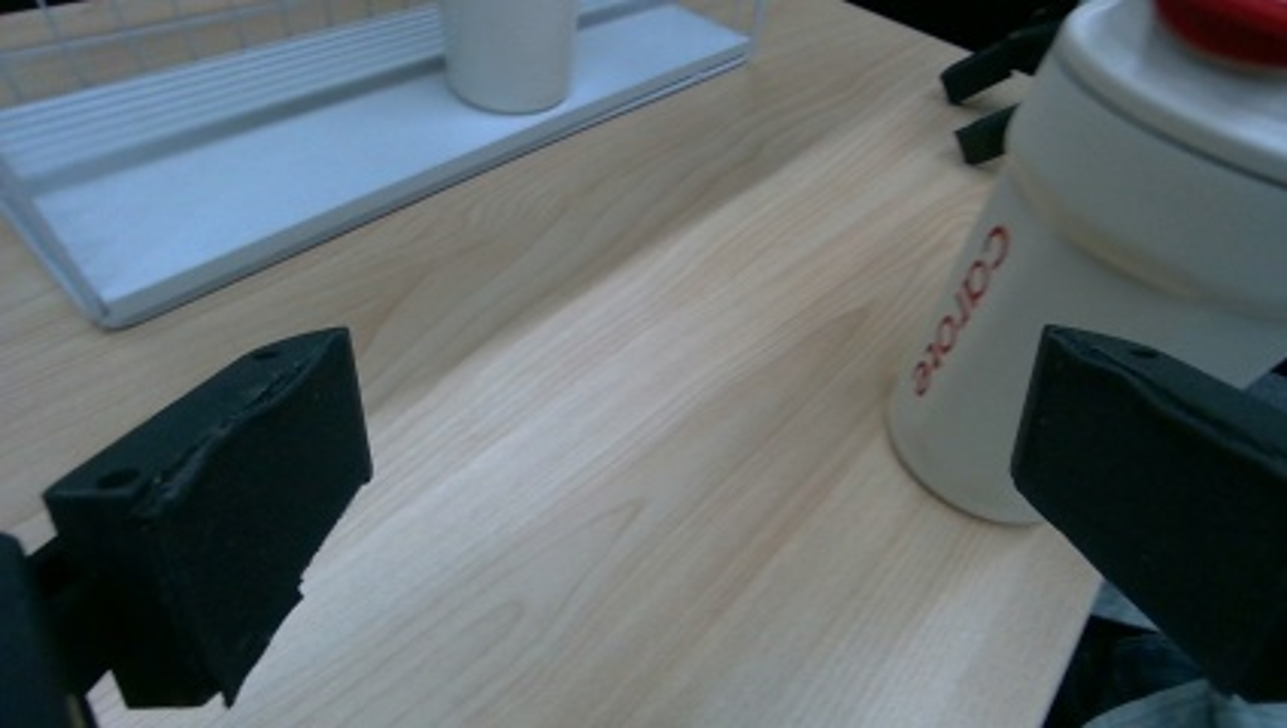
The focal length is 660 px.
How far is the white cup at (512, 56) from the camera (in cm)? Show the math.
Physical size ≈ 6.0 cm
Opposite edges: (447, 56), (572, 56)
Size in pixels = 572 − 447 = 125 px
Distance = focal length × physical size ÷ size in pixels = 660 × 6.0 ÷ 125 = 31.7 cm
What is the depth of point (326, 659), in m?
0.17
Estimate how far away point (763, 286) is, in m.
0.29
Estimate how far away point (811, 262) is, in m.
0.31
